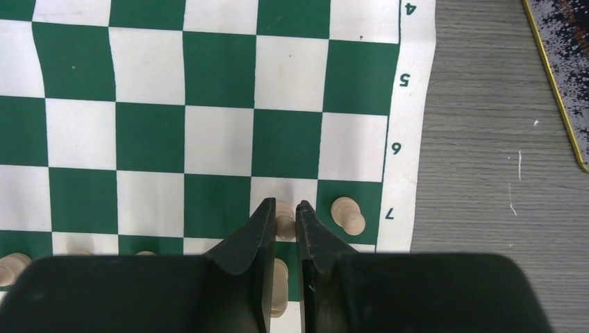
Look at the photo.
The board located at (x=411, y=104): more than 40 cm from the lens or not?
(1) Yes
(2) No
2
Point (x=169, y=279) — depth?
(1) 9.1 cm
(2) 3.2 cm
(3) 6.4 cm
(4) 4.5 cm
2
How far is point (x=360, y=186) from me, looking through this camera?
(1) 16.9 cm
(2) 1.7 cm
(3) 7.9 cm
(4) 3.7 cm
1
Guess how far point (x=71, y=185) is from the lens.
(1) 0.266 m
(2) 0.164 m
2
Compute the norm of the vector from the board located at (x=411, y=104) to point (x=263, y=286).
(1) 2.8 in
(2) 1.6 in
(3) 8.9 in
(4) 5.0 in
4
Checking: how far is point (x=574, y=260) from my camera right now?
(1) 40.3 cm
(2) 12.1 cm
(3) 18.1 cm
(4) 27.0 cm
3
